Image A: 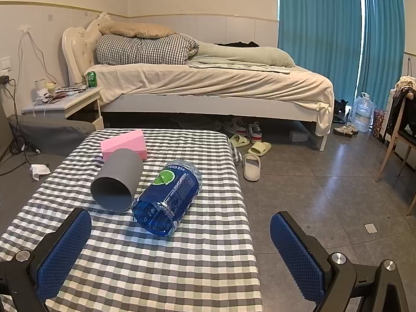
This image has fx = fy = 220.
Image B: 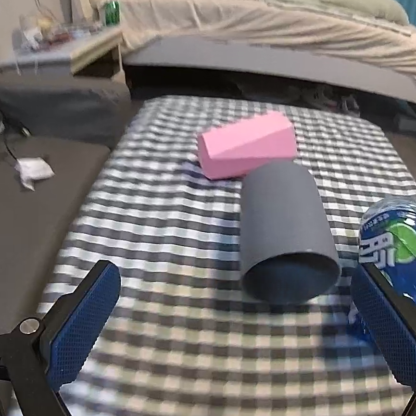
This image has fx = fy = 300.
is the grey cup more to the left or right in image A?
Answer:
Left
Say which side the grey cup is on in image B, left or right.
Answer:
Right
